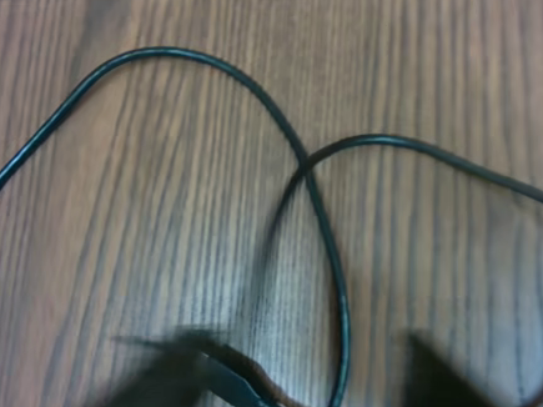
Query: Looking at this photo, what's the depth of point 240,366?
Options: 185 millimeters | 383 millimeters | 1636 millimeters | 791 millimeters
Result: 185 millimeters
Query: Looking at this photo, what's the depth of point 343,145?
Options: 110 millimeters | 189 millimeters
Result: 189 millimeters
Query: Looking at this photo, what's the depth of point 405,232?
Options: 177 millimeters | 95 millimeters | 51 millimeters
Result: 177 millimeters
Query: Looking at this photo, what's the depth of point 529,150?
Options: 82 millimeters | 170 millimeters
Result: 170 millimeters
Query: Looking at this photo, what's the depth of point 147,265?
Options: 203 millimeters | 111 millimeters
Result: 203 millimeters
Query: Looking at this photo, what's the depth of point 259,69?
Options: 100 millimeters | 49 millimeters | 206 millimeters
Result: 206 millimeters
